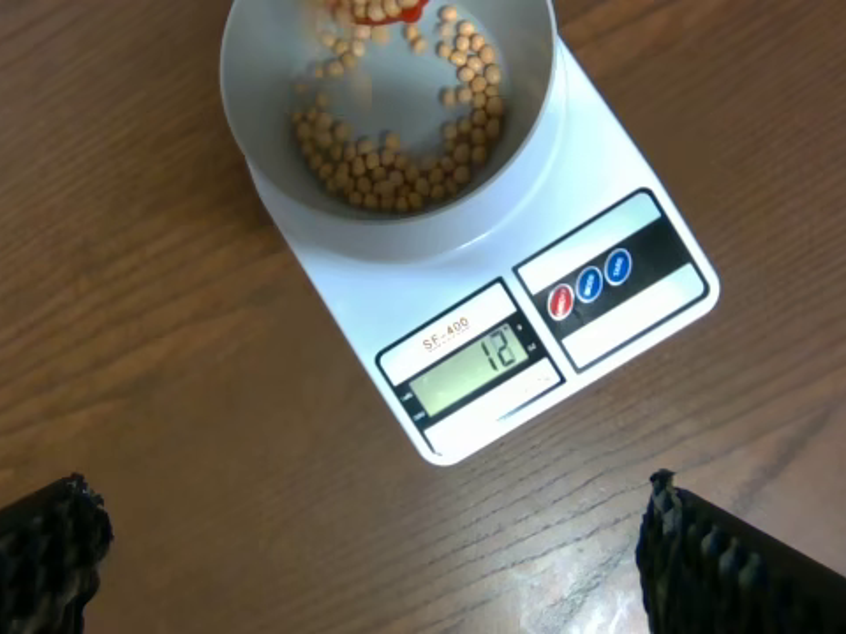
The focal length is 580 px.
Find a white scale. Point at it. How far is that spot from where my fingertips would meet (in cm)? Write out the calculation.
Where the fingertips would meet: at (370, 520), depth ≈ 9.5 cm
White scale: at (510, 305), depth ≈ 25.3 cm
Ahead = object depth - fingertip depth = 25.3 - 9.5 = 15.8 cm
Right of the fingertips ≈ 6.0 cm
Down from the fingertips ≈ -3.9 cm
Total distance = √(ahead² + right² + down²) = √(15.8² + 6.0² + (-3.9)²) = 17.3 cm
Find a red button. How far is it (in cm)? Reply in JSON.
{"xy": [561, 298], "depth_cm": 25.2}
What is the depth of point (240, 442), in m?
0.289
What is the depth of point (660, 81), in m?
0.266
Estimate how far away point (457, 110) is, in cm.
23.6
